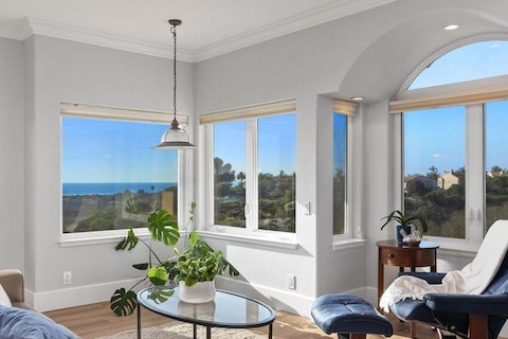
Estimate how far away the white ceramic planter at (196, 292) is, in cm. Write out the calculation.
Edge pixels: (177, 292), (215, 292)
Actual size ~ 23.2 cm
Size in pixels = 215 - 177 = 38 px
Focal length ~ 510 px
Distance from the camera = focal length * actual size / size in pixels = 510 * 23.2 / 38 = 311.4 cm
